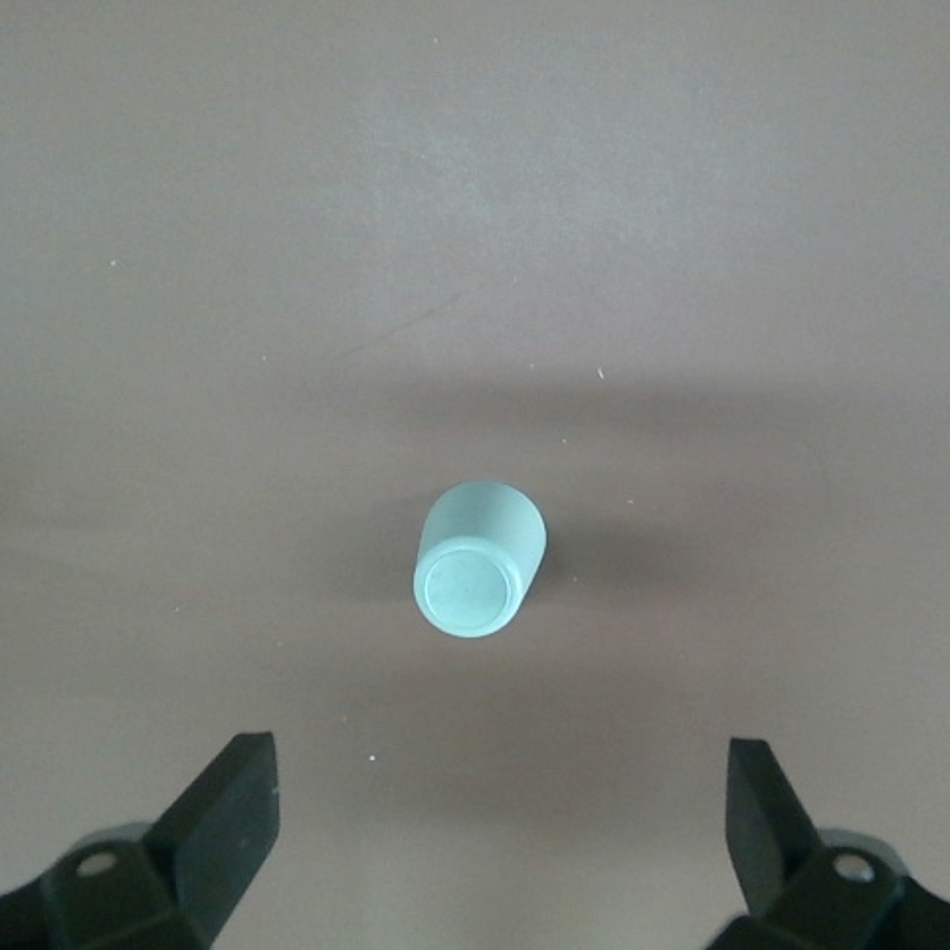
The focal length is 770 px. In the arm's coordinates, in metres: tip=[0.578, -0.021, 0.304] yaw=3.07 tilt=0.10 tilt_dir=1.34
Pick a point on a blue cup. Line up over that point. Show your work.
Blue cup: pixel (483, 543)
Spot straight below the gripper: (546, 466)
Offset right in the picture ≈ -0.030 m
Offset up in the picture ≈ -0.022 m
Picture right, in the arm's axes = (cos(yaw), sin(yaw)) = (cos(3.07), sin(3.07)) = (-0.997, 0.072)
Picture up, in the arm's axes = (-sin(yaw), cos(yaw)) = (-0.072, -0.997)
Move = offset right × picture right + offset up × picture up = -0.030 × (-0.997, 0.072) + (-0.022) × (-0.072, -0.997) = (0.031, 0.020) m
New position = tip + move = (0.578, -0.021) + (0.031, 0.020) = (0.609, -0.001) m
Distance to move = √(0.031² + 0.020²) = 0.037 m
Already lined up (within 0.02 m)? 0.037 ≥ 0.02, so no
